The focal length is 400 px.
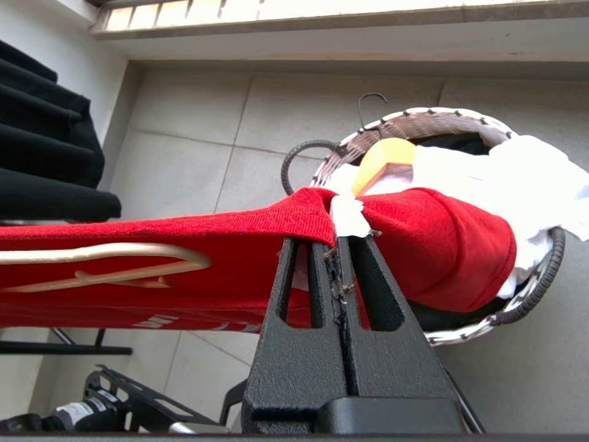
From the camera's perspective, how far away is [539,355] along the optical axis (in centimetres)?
76.6

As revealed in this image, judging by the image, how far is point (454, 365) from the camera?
84.1 centimetres

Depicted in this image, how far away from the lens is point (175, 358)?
50.23 inches

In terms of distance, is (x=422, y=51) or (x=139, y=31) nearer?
(x=422, y=51)

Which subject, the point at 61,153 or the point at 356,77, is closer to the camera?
the point at 61,153

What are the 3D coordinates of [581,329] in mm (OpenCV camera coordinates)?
(533, 201, 738)

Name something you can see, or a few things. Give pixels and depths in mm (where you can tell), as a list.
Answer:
- laundry basket (535, 295): 445 mm
- wooden hanger (381, 162)
- white label (348, 218)

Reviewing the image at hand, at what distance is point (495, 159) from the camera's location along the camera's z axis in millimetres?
537

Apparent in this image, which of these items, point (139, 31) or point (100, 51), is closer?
point (139, 31)

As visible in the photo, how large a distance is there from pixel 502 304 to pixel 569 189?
16.6 cm

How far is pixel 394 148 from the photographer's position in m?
0.63

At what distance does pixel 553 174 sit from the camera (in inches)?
19.03

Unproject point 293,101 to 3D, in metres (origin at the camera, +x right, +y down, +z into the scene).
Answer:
(-0.003, -0.354, 1.182)

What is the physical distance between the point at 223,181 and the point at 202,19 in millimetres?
469

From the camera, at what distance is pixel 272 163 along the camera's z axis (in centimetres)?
119.0

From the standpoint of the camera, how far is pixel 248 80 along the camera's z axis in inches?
50.91

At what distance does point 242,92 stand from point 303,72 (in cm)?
23.6

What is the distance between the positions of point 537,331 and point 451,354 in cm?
17.1
